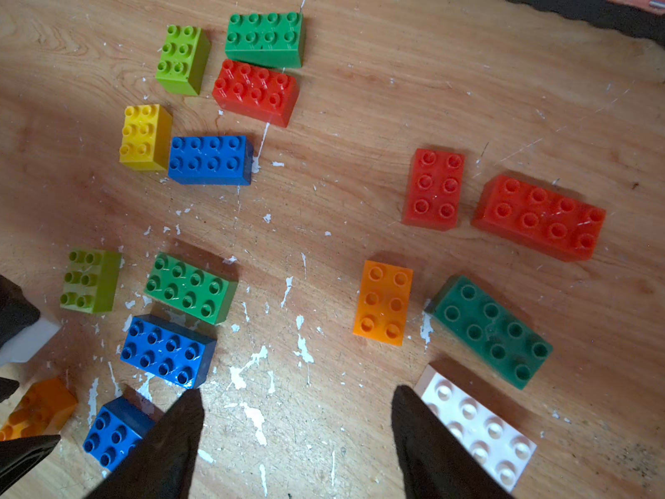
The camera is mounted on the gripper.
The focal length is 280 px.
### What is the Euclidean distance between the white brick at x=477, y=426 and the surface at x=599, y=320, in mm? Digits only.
104

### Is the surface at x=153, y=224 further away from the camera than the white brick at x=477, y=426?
Yes.

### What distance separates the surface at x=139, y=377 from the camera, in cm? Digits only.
21

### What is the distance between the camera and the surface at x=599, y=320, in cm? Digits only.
20

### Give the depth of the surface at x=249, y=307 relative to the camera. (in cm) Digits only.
22

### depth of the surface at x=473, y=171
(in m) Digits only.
0.22

